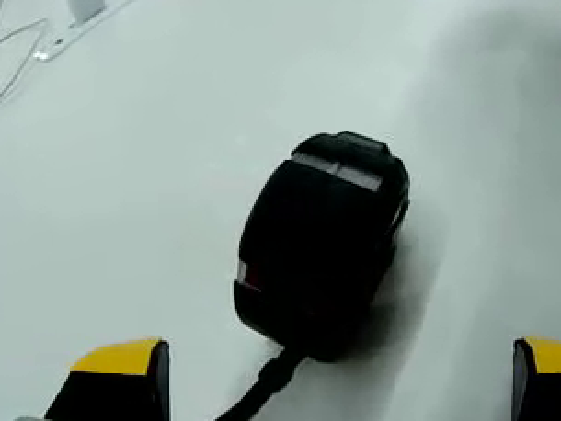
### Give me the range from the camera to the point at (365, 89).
0.270 m.

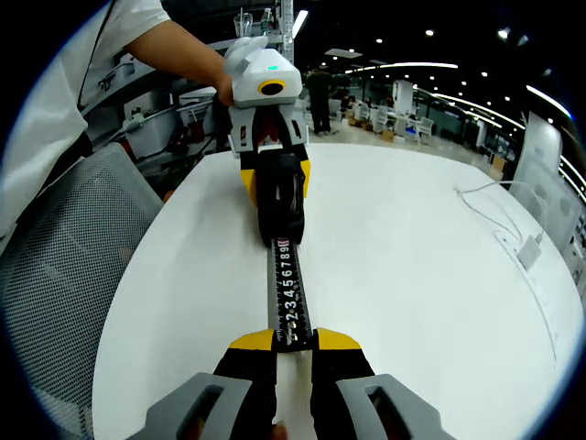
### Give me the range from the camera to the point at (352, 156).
0.401 m.

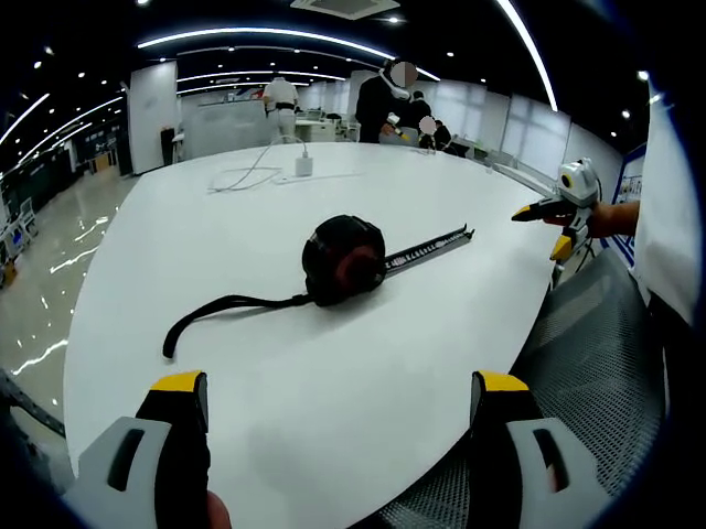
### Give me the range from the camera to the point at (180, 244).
0.302 m.

